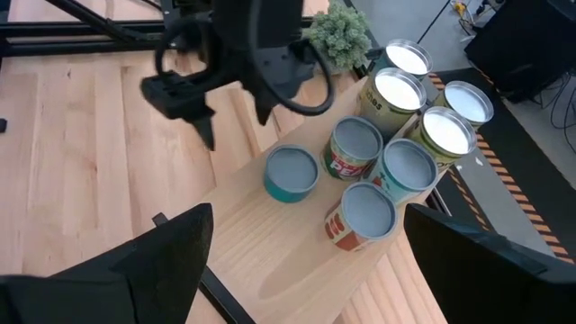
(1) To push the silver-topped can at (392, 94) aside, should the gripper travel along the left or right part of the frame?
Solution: right
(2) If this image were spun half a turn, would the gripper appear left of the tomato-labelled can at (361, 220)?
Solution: no
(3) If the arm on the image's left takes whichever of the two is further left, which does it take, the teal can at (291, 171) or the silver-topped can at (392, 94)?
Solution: the teal can
